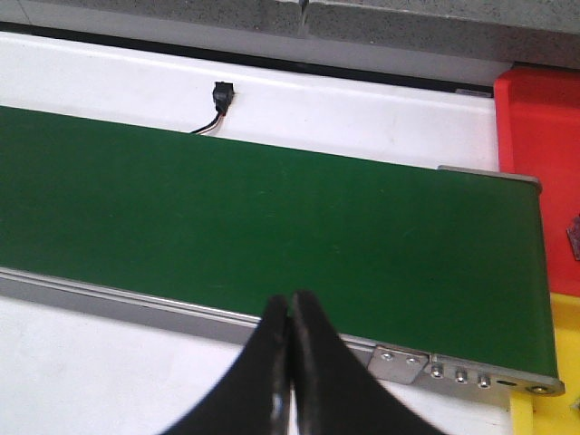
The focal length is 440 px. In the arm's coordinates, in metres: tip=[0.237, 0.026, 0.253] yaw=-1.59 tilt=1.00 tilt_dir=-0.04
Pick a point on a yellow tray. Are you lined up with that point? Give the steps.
Yellow tray: pixel (536, 416)
Going straight down, the gripper lands: below the image
Error right in the image ≈ 0.173 m
Error up in the image ≈ 0.025 m
Image right, in the arm's axes = (cos(yaw), sin(yaw)) = (cos(-1.59), sin(-1.59)) = (-0.019, -1.000)
Image up, in the arm's axes = (-sin(yaw), cos(yaw)) = (1.000, -0.019)
Move = error right * image right + error up * image up = 0.173 * (-0.019, -1.000) + 0.025 * (1.000, -0.019) = (0.022, -0.173) m
Goal = tip + move = (0.237, 0.026) + (0.022, -0.173) = (0.259, -0.147) m
Distance to move = sqrt(0.022^2 + (-0.173)^2) = 0.174 m
Lined up (within 0.02 m)? 0.174 >= 0.02, so no
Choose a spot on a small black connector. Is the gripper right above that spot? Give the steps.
Small black connector: pixel (224, 90)
Going straight down, the gripper lands: below the image
Error right in the image ≈ -0.069 m
Error up in the image ≈ 0.359 m
Image right, in the arm's axes = (cos(yaw), sin(yaw)) = (cos(-1.59), sin(-1.59)) = (-0.019, -1.000)
Image up, in the arm's axes = (-sin(yaw), cos(yaw)) = (1.000, -0.019)
Move = error right * image right + error up * image up = -0.069 * (-0.019, -1.000) + 0.359 * (1.000, -0.019) = (0.360, 0.062) m
Goal = tip + move = (0.237, 0.026) + (0.360, 0.062) = (0.597, 0.088) m
Distance to move = sqrt(0.360^2 + 0.062^2) = 0.365 m
Lined up (within 0.02 m)? 0.365 >= 0.02, so no
